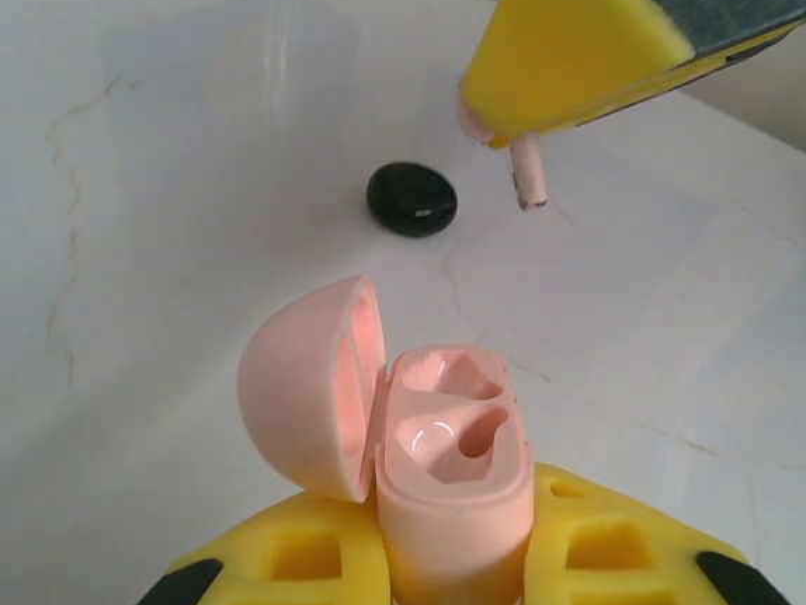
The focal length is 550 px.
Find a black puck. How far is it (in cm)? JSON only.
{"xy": [412, 198], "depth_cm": 28.4}
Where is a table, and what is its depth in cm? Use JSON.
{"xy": [169, 167], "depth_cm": 27.7}
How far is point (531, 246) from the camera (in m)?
0.317
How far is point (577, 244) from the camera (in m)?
0.330
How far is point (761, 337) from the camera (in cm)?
32.0
